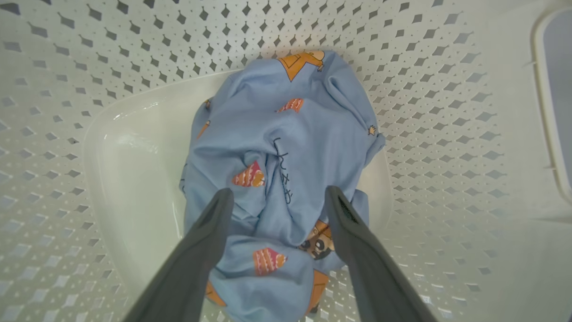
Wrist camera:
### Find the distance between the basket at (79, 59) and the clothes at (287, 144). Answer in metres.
0.11

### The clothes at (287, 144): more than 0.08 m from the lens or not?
yes

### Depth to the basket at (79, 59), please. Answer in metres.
0.11

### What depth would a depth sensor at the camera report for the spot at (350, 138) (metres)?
0.15

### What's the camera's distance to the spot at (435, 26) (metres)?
0.13

